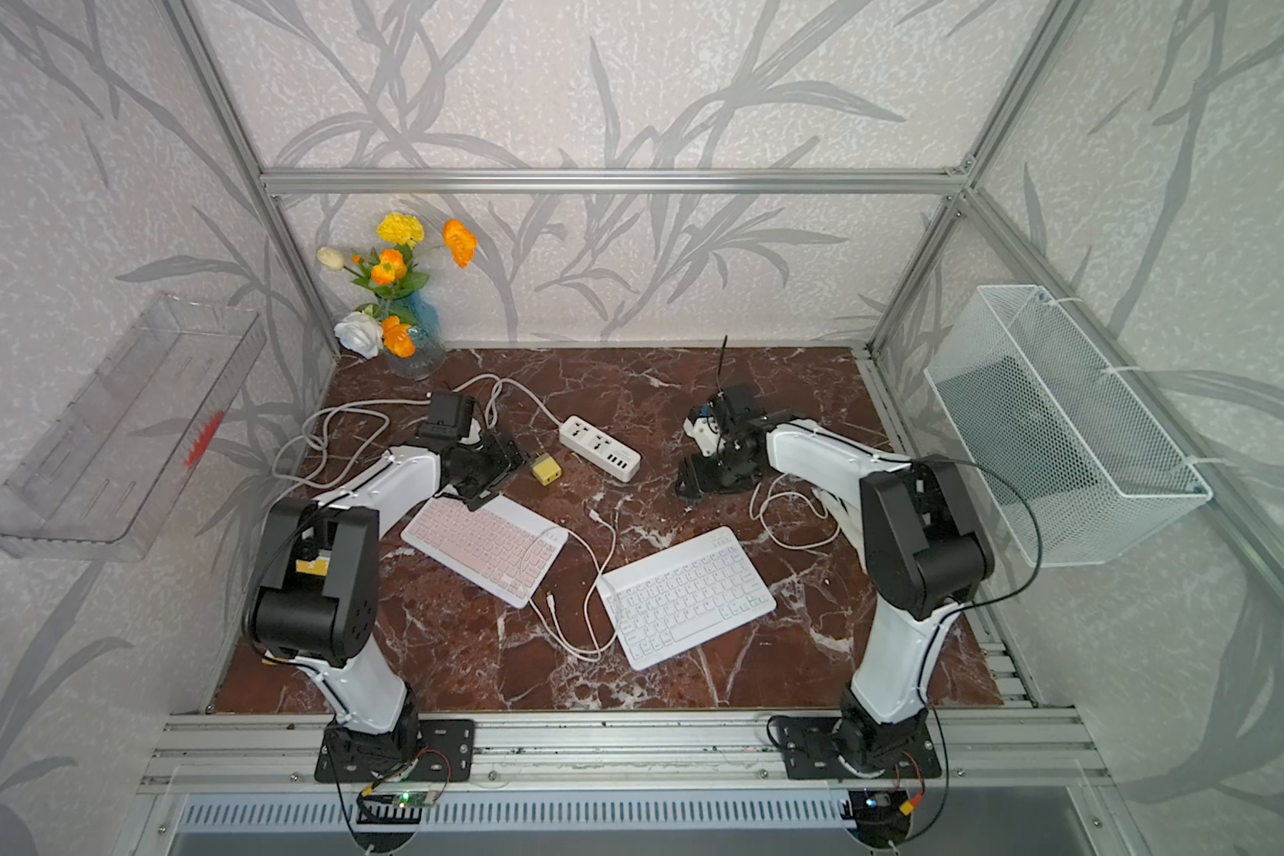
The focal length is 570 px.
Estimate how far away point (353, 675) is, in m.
0.54
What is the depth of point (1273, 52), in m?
0.56
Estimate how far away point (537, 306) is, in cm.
120.2
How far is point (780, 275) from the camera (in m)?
1.15
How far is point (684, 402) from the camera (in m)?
1.15
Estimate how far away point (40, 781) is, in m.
0.60
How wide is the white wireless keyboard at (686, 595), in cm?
14.8
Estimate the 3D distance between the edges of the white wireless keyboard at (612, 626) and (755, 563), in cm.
25.3
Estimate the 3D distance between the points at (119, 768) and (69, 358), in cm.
50.7
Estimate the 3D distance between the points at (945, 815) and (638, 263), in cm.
94.8
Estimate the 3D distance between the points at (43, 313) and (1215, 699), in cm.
132.7
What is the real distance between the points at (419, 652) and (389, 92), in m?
0.85
